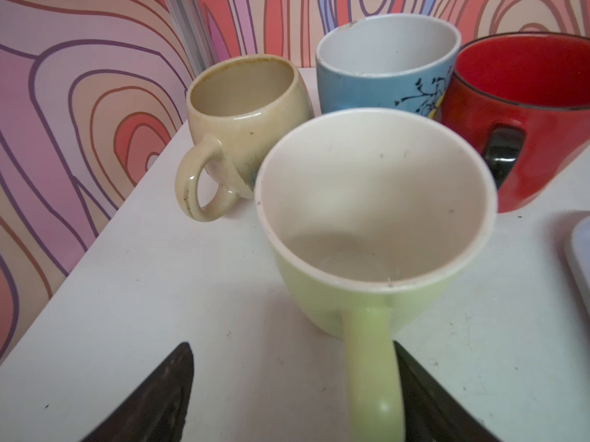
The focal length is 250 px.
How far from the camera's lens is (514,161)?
0.408 feet

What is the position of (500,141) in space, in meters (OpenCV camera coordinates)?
(0.103, -0.037, 0.127)

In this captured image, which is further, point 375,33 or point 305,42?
point 305,42

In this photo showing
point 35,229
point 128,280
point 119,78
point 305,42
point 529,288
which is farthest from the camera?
point 305,42

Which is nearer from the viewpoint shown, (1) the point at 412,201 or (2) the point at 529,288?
(1) the point at 412,201

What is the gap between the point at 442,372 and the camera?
141mm

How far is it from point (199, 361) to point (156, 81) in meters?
0.365

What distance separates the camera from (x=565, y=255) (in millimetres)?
168

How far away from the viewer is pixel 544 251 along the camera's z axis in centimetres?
17.2

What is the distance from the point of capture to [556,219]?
0.604ft

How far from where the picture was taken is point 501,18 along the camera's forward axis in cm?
31.9

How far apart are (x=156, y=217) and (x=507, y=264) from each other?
288 millimetres

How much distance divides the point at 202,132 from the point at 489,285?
20.9 centimetres

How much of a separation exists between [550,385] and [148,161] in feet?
1.458

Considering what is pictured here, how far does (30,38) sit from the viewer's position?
216mm

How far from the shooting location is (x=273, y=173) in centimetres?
10.5

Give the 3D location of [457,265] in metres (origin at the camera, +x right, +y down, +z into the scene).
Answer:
(0.045, 0.012, 0.070)

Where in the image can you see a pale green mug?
(372, 214)
